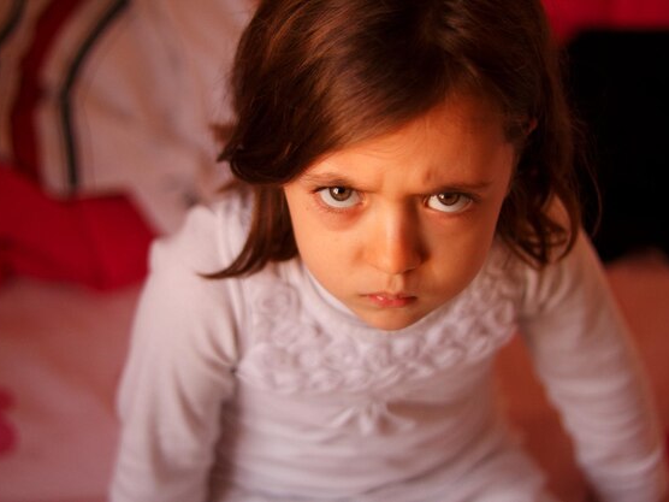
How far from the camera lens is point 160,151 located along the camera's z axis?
112 centimetres

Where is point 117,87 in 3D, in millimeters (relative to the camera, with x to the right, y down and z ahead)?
(-279, -211, 1134)

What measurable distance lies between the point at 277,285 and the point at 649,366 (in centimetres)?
56

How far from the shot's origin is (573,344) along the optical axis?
2.53 feet

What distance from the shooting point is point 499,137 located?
1.83 feet

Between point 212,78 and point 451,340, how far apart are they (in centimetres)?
57

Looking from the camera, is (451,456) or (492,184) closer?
(492,184)

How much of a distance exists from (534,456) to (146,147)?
0.60 meters

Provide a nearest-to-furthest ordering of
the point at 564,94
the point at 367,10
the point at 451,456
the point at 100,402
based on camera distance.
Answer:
the point at 367,10 → the point at 564,94 → the point at 451,456 → the point at 100,402

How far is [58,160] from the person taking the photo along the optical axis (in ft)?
3.62

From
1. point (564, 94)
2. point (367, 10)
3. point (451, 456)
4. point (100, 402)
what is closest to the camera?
point (367, 10)

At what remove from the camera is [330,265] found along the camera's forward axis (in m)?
0.60

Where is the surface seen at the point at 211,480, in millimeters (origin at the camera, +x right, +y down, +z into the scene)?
(-113, 210, 806)

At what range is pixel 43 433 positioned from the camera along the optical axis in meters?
0.94

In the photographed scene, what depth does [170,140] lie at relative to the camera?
1143 millimetres

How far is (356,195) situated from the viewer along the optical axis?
57 cm

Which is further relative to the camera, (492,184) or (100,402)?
(100,402)

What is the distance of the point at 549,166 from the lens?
67 centimetres

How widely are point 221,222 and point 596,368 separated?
14.0 inches

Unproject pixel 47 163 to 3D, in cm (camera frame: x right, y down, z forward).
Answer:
(-36, -11, 110)

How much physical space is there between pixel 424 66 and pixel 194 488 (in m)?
0.43

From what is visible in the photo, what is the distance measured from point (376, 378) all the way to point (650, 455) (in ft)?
0.99
